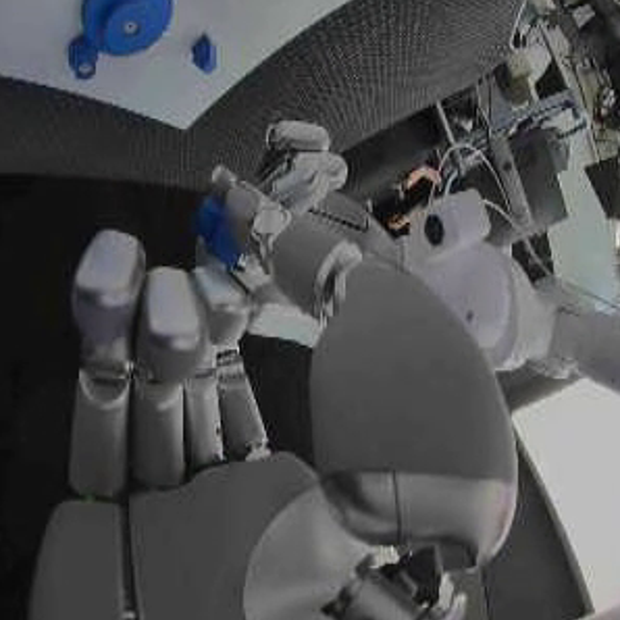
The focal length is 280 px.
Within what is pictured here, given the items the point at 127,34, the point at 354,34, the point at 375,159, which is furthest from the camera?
the point at 375,159

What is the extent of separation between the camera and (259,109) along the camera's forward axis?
328mm

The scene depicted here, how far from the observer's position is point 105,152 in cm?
23.7

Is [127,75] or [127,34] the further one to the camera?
[127,75]

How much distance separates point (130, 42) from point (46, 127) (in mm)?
118

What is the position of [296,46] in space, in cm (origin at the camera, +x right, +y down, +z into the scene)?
(-0.7, -21.7, 24.2)

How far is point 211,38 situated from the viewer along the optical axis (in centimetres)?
18.2

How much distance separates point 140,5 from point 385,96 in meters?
0.443

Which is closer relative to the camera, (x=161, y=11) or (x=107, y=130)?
(x=161, y=11)

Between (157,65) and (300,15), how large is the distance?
0.437 ft

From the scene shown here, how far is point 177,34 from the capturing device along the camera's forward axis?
0.160m

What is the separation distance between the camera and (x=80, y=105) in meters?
0.161

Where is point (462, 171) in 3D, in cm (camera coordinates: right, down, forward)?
(62.7, -43.2, 100.4)

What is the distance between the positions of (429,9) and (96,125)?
38.1cm

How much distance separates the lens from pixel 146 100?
0.679 feet

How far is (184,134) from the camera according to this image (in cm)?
29.6

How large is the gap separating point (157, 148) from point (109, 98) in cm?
11.7

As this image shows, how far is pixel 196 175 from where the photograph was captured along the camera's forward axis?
419 millimetres

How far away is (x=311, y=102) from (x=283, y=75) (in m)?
0.095

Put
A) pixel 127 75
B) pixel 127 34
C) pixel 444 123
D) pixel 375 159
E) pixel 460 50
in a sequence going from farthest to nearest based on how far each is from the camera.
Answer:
pixel 375 159 > pixel 444 123 > pixel 460 50 > pixel 127 75 > pixel 127 34

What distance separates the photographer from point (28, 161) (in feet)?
0.542

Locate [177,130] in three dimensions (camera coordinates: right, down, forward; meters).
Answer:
(-0.152, -0.171, 0.281)

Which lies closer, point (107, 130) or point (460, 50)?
point (107, 130)
